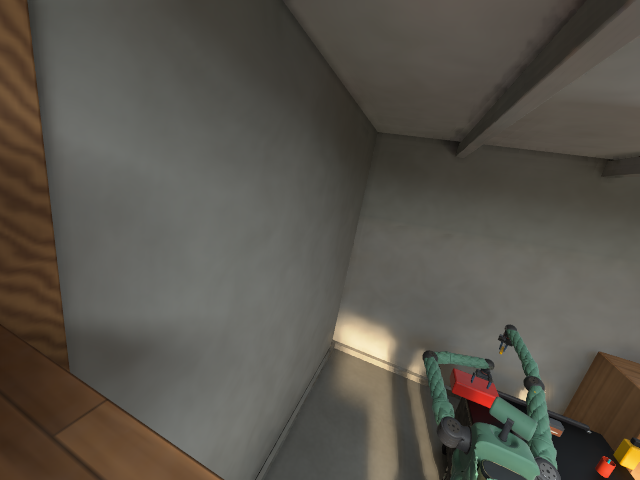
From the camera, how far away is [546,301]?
2.983 metres

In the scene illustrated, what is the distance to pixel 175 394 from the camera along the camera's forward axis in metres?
1.007

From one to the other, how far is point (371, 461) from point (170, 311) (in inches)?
111.09

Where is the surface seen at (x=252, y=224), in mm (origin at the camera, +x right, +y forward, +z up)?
(-326, 1202, 75)

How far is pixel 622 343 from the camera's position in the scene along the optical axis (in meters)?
2.797

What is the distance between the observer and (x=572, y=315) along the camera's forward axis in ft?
9.567

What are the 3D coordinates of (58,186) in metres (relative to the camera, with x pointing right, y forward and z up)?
(-0.549, 0.522, 0.112)

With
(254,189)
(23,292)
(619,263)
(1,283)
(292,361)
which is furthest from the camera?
(619,263)

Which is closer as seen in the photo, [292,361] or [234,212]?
[234,212]

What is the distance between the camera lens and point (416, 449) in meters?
2.743

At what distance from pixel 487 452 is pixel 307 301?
5.055 ft

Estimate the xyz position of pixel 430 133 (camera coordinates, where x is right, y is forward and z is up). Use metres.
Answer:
(1.267, 2.853, 1.222)

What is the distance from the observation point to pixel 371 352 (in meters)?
3.954

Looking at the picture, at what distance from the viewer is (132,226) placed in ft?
2.238

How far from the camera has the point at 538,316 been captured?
3.041 m

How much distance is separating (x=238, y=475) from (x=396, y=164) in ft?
11.520

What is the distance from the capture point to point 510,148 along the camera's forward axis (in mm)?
2836

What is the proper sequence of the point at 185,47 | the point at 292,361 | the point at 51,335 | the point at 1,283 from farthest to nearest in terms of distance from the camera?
the point at 292,361 → the point at 185,47 → the point at 51,335 → the point at 1,283

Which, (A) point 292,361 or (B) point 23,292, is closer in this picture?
(B) point 23,292

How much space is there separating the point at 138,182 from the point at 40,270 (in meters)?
0.282

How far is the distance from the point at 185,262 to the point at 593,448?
348.1cm

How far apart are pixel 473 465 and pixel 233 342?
4.748 feet

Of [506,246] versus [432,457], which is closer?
[432,457]
